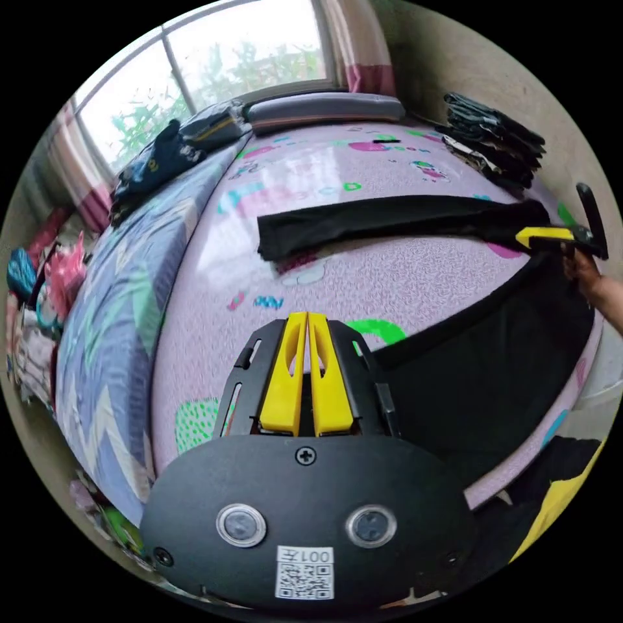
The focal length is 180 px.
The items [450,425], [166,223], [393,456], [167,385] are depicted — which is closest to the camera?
[393,456]

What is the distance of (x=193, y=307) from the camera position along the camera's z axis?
1.098 ft

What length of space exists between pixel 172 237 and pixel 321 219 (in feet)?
1.278

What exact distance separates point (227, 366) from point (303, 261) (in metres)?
0.232

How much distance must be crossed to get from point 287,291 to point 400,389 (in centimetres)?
23.7

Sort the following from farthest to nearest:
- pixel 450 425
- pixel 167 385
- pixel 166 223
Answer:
pixel 166 223 → pixel 167 385 → pixel 450 425

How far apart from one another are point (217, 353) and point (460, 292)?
44.1 cm

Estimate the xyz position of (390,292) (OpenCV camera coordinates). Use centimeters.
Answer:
(12.3, -4.2, 28.5)

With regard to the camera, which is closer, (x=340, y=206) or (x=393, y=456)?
(x=393, y=456)

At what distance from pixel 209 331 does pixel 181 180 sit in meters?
0.905

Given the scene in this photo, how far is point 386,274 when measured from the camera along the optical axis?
30.0 centimetres

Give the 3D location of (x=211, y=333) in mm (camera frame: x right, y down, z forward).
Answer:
(-192, 29, 303)

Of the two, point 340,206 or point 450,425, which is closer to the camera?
point 450,425

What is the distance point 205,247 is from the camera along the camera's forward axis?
40.8 centimetres

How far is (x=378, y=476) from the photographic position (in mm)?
40

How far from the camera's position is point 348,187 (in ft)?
1.399

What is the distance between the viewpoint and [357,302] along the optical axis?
0.943 ft

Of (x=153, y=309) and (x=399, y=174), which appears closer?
(x=153, y=309)

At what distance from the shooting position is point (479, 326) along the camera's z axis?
23.5cm

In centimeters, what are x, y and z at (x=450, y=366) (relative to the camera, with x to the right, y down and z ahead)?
(20.0, 7.2, 22.3)

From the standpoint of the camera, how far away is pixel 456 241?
0.309 metres

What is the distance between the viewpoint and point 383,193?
0.398 m

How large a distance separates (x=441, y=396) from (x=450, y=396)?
0.015 meters
